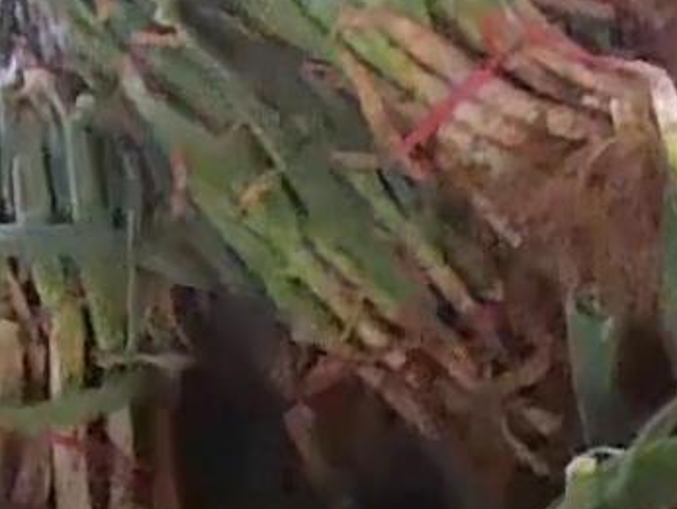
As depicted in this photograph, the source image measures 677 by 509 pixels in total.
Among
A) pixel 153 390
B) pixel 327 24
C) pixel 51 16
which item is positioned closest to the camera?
pixel 153 390

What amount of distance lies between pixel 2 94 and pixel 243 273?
0.303m

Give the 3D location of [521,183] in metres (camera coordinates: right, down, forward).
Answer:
(0.151, -0.059, 0.976)

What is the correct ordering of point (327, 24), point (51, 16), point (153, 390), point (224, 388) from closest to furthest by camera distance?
point (153, 390)
point (224, 388)
point (327, 24)
point (51, 16)

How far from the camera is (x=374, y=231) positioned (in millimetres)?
999

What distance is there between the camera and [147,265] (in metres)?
0.995

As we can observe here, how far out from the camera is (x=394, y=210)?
3.324 ft

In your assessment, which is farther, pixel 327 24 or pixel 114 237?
pixel 327 24

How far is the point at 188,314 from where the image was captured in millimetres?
975

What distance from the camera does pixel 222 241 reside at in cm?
102.4

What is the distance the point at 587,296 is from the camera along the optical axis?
90.0 centimetres

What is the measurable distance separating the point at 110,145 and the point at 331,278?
9.97 inches

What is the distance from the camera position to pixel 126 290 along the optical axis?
0.962 metres

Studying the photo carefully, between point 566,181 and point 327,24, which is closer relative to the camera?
point 566,181

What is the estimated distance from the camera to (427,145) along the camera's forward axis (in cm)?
101.3

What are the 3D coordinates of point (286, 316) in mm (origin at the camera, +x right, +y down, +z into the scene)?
(-44, 52, 986)

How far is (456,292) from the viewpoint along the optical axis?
974mm

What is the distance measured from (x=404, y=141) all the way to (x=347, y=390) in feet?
0.746

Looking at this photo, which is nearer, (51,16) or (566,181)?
(566,181)

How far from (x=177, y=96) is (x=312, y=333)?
27.3cm

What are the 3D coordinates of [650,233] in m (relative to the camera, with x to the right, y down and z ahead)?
(0.247, -0.017, 0.943)

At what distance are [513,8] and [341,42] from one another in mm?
162

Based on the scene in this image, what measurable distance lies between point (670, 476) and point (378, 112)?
0.429 meters
